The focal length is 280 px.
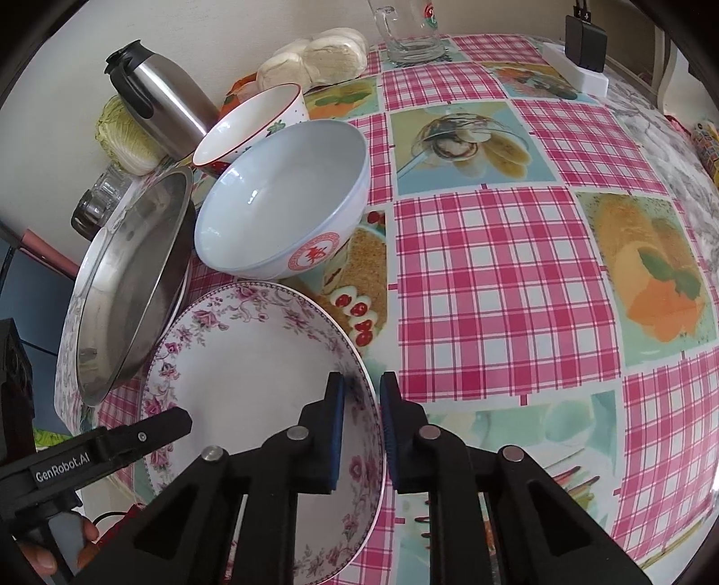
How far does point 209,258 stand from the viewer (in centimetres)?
13.2

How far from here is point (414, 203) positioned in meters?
0.17

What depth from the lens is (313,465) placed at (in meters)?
0.07

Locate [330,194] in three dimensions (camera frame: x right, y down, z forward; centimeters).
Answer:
(-1.7, -7.0, 15.8)

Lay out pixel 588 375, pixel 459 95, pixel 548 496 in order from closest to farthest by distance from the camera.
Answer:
pixel 548 496 → pixel 588 375 → pixel 459 95

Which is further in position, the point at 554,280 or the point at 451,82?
the point at 451,82

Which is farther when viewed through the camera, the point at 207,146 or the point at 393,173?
the point at 207,146

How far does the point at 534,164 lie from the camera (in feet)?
0.48

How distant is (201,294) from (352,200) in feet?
0.53

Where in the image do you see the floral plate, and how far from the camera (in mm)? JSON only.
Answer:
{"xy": [252, 360], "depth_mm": 159}

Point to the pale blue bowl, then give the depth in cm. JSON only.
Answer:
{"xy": [288, 203], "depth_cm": 16.9}

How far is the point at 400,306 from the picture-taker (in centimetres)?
14.6

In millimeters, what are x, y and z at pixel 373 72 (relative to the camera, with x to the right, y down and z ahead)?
(20, -313, 263)

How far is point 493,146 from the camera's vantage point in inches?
6.38

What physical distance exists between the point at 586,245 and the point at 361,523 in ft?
0.61

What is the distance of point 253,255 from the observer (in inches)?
6.28

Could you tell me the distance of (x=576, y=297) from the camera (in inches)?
4.45

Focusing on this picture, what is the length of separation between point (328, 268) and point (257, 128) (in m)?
0.20

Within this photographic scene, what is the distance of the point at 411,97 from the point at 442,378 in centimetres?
26.0
